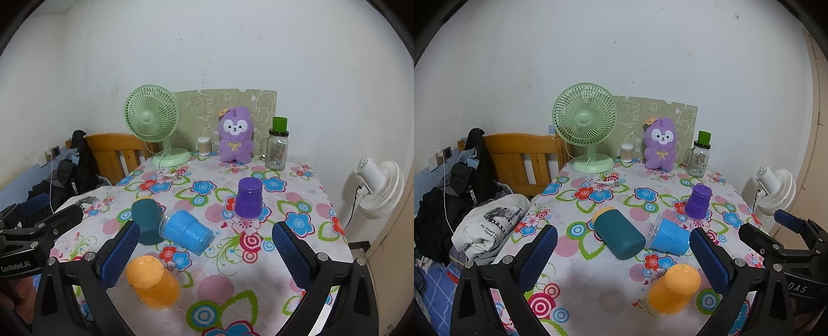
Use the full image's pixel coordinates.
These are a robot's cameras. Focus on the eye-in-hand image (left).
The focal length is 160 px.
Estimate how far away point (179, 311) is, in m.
0.17
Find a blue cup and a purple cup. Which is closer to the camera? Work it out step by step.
Blue cup: pixel (186, 231), depth ≈ 25.9 cm
Purple cup: pixel (249, 197), depth ≈ 32.1 cm
Compare the depths: 25.9 < 32.1
Closer: blue cup
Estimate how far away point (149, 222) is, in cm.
28.9
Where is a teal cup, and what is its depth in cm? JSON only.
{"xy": [148, 222], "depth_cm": 28.6}
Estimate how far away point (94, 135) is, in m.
0.82
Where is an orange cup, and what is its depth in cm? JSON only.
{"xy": [153, 282], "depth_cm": 15.3}
